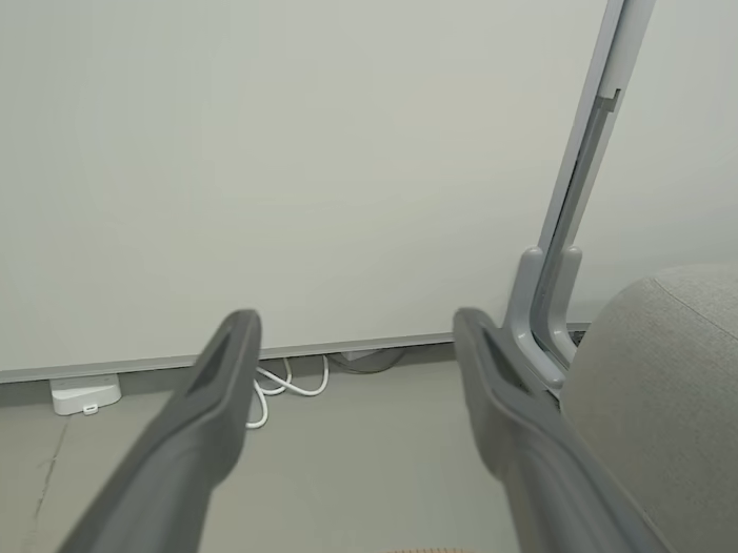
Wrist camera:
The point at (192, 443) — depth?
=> That's 0.073 meters.
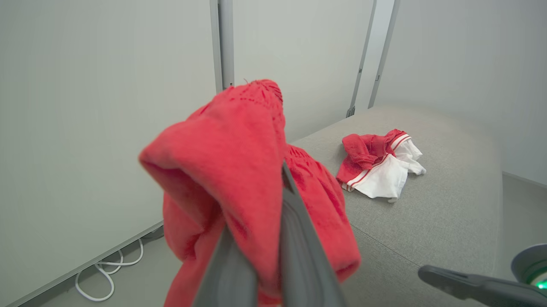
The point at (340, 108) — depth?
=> That's 1.471 meters.
